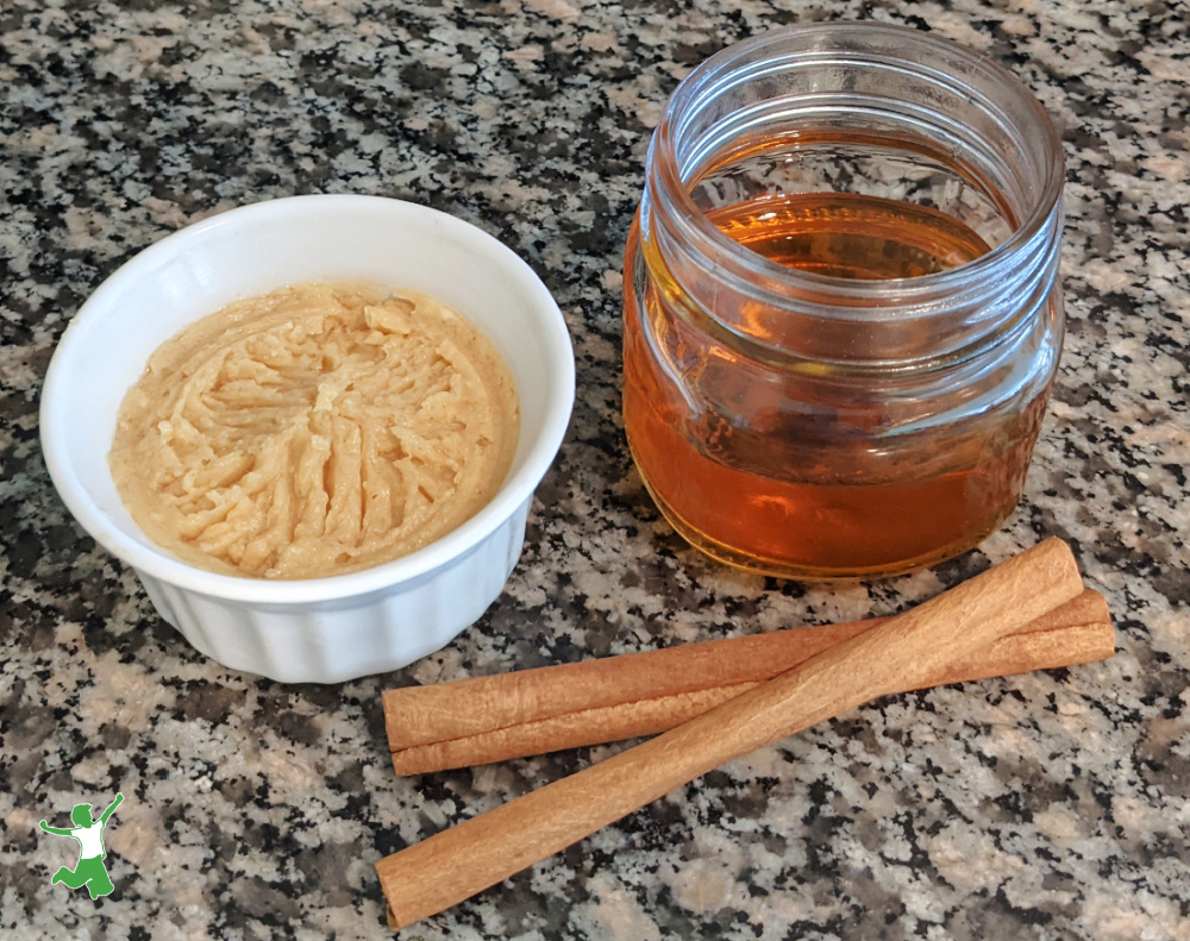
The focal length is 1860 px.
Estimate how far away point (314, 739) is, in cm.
31.0
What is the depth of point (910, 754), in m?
0.31
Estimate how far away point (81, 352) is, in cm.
30.7
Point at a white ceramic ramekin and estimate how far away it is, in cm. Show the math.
Position in the image: (255, 268)
Opposite edges: (265, 204), (362, 675)
Apparent size = sqrt((362 - 265)^2 + (675 - 204)^2) = 481 px
True size ≈ 8.1 cm
Distance = focal length * true size / apparent size = 1860 * 8.1 / 481 = 31.3 cm
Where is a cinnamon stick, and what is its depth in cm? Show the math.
Position in the image: (675, 690)
Opposite edges: (389, 732), (1109, 625)
Apparent size = sqrt((1109 - 389)^2 + (732 - 625)^2) = 728 px
True size ≈ 12.1 cm
Distance = focal length * true size / apparent size = 1860 * 12.1 / 728 = 30.9 cm
